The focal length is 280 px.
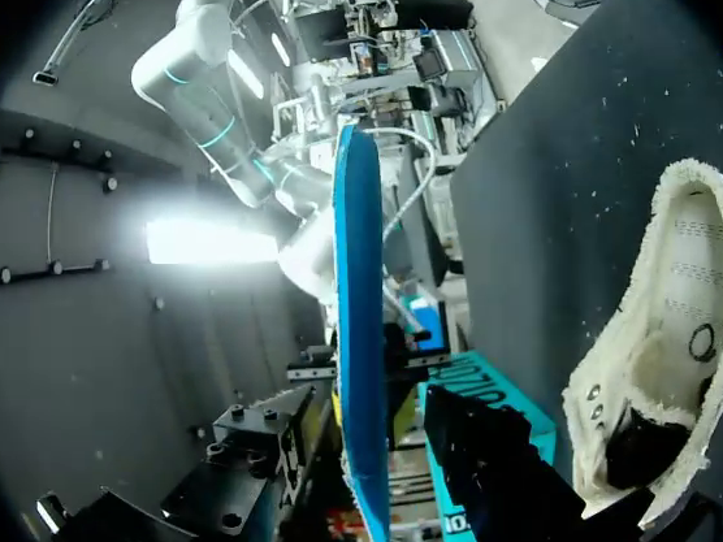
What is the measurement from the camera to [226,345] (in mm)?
3212

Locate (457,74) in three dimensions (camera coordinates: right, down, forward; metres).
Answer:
(0.604, -1.307, 1.389)

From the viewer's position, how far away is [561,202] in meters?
0.217

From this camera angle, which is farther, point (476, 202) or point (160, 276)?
point (160, 276)

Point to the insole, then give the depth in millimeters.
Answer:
(360, 338), 77 millimeters

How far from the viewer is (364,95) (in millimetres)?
1815

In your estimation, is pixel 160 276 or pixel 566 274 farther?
pixel 160 276

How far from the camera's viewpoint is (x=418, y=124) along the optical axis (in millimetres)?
2804

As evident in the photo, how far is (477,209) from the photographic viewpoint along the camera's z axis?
18.84 inches

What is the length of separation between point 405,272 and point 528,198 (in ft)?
6.638

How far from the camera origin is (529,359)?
331 mm

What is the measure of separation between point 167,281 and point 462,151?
318.4cm

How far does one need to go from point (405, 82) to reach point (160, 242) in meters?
2.153

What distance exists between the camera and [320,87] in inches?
61.16

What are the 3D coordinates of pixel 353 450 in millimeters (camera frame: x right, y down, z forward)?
(-3, 59, 78)

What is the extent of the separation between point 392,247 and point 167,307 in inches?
91.88

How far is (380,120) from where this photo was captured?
11.382 feet

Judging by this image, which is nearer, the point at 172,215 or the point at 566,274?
the point at 566,274
